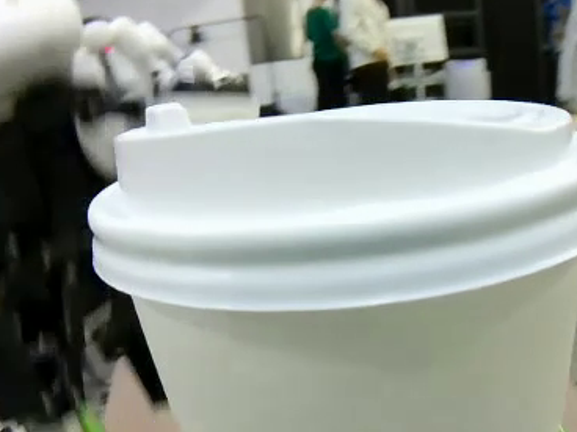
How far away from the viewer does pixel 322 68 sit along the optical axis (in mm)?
4574

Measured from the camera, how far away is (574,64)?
3.120m

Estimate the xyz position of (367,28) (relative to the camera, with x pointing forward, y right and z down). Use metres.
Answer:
(3.966, 0.546, -1.362)

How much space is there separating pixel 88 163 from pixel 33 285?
0.056 metres

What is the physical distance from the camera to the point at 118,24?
1970 millimetres

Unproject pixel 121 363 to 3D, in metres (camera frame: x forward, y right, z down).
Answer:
(0.853, -0.266, 0.227)

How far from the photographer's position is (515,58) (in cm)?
621.4

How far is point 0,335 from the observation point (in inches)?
8.12

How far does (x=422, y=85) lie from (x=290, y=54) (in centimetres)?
175.6

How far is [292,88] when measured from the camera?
572.4 cm

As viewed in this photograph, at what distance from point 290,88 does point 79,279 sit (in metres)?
5.653

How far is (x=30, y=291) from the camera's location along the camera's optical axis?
8.85 inches

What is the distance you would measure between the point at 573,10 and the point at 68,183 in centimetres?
362.0

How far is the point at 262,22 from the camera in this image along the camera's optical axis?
6.026 metres

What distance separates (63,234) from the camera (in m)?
0.234

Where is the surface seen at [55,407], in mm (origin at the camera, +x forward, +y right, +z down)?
(221, -101, 79)
